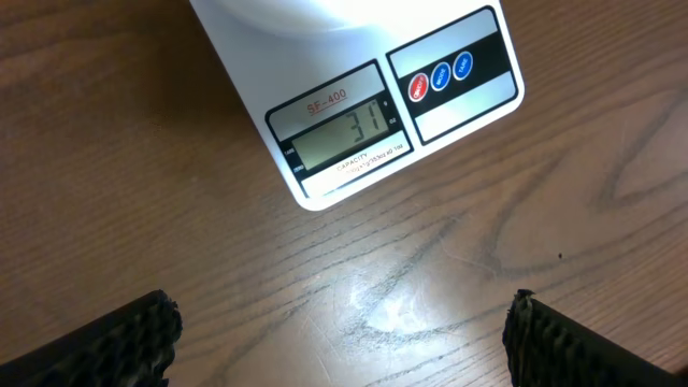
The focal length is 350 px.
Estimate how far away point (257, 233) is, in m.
0.210
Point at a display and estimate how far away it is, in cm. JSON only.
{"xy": [359, 125], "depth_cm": 19.2}
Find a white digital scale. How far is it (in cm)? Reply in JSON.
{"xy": [367, 92], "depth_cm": 18.9}
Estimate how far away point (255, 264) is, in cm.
21.2
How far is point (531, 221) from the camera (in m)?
0.235
